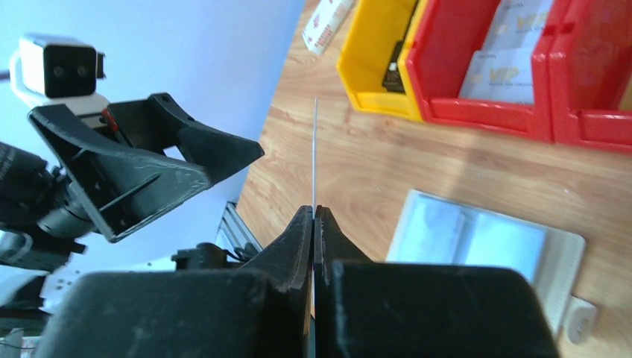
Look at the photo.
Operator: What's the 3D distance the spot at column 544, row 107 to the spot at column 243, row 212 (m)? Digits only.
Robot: 0.631
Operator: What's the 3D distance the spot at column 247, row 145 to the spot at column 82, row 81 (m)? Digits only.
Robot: 0.143
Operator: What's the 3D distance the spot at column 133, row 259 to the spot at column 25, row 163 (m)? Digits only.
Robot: 0.584
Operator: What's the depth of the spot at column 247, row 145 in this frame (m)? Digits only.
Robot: 0.269
